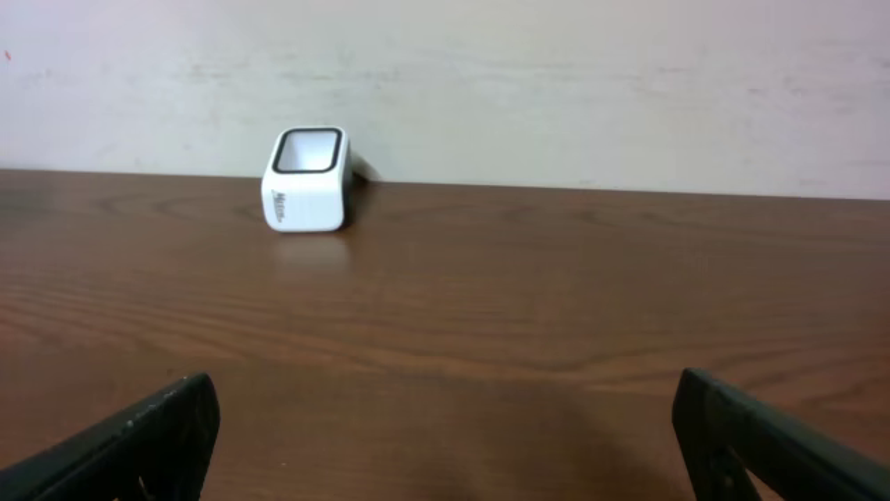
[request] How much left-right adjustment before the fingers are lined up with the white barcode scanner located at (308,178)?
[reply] 5.7 in to the left
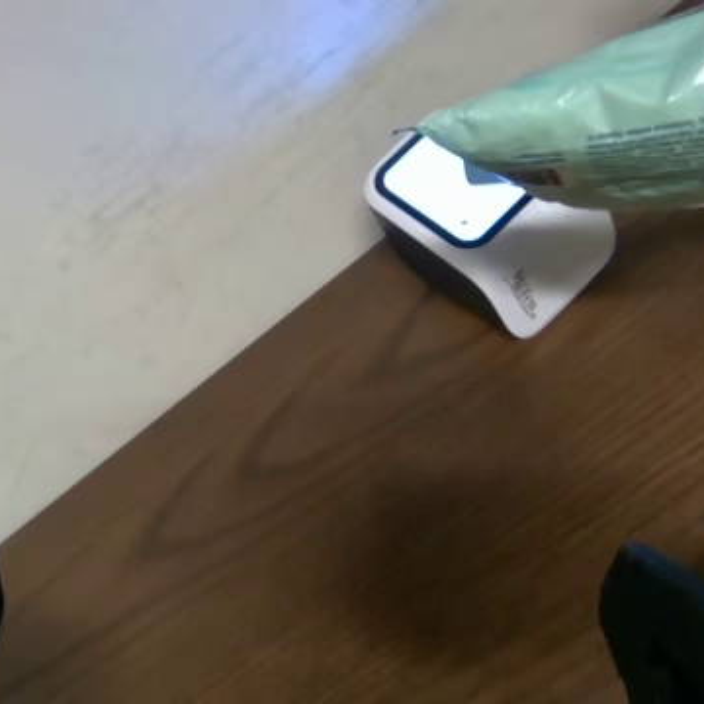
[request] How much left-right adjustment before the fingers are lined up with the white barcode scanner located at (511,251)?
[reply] 4.6 in to the right
